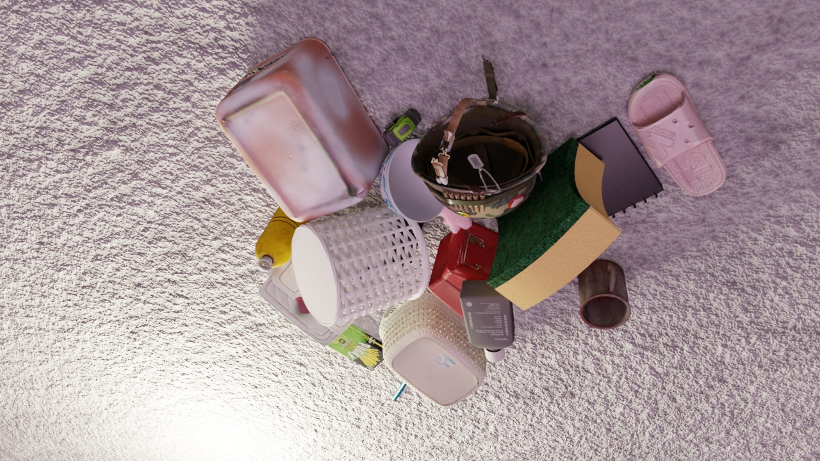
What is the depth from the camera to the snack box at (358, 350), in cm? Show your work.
Edge pixels: (339, 335), (381, 361)
Physical size across the line of sight ≈ 11.8 cm
Size in pixels = sqrt((381 - 339)^2 + (361 - 335)^2) = 49 px
Focal length ≈ 590 px
Depth = focal length * physical size / size in pixels = 590 * 11.8 / 49 = 142.1 cm
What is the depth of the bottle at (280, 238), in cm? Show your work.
Edge pixels: (291, 219), (262, 268)
Physical size across the line of sight ≈ 11.0 cm
Size in pixels = sqrt((291 - 262)^2 + (268 - 219)^2) = 57 px
Depth = focal length * physical size / size in pixels = 590 * 11.0 / 57 = 113.9 cm
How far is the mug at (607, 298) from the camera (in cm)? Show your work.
Edge pixels: (604, 259), (604, 329)
Physical size across the line of sight ≈ 13.2 cm
Size in pixels = 329 - 259 = 70 px
Depth = focal length * physical size / size in pixels = 590 * 13.2 / 70 = 111.3 cm
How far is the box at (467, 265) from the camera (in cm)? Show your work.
Edge pixels: (476, 223), (448, 307)
Physical size across the line of sight ≈ 16.7 cm
Size in pixels = sqrt((476 - 448)^2 + (307 - 223)^2) = 89 px
Depth = focal length * physical size / size in pixels = 590 * 16.7 / 89 = 110.7 cm
